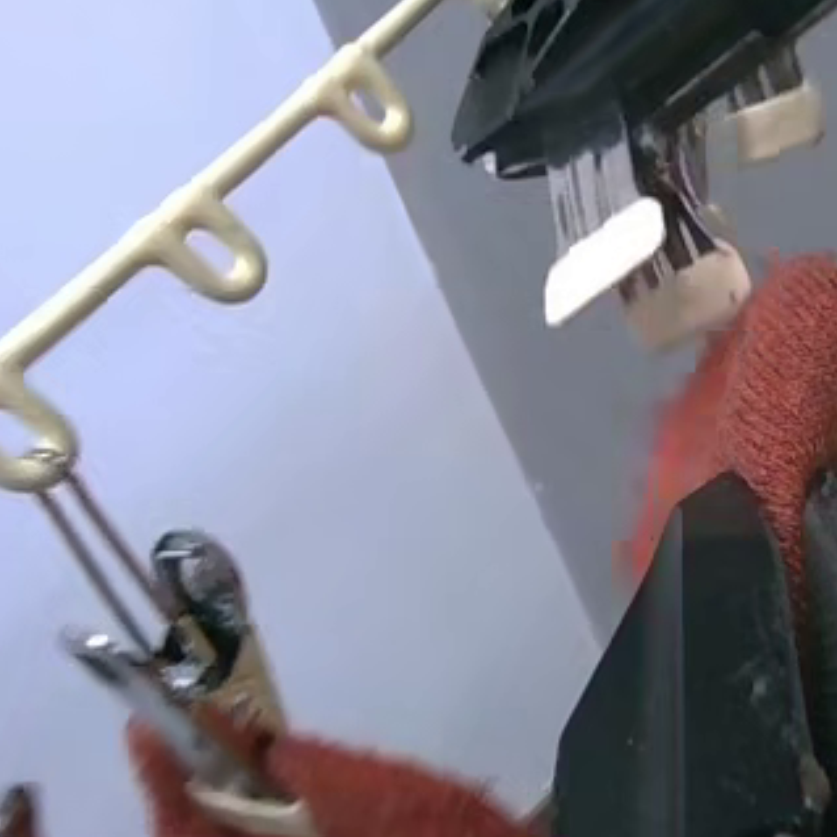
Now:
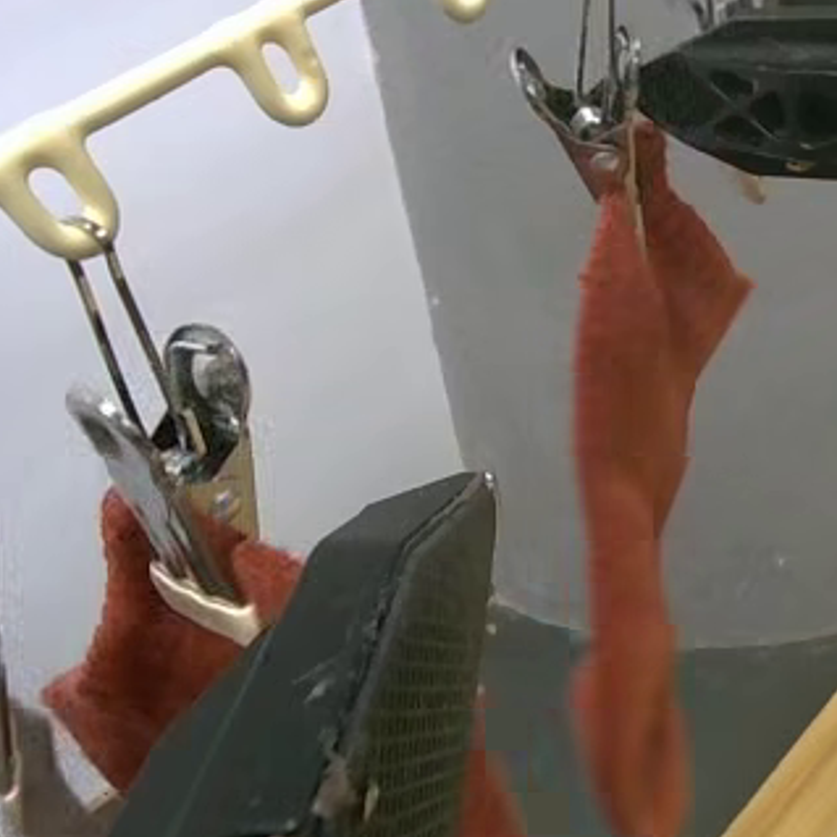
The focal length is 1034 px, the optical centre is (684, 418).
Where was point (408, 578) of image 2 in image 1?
on the gripper
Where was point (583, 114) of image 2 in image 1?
moved
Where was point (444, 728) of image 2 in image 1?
on the gripper
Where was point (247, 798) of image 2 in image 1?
on the gripper
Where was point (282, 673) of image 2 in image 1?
on the gripper
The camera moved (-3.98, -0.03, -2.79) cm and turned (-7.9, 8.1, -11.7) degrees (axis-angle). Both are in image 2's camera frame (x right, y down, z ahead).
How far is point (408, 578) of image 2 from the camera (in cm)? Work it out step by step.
Match in image 1: it moves with the camera, so can't triangulate
Estimated depth ≈ 7.4 cm
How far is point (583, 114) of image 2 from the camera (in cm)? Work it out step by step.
Match in image 1: it moved, so can't triangulate
Estimated depth ≈ 15.8 cm
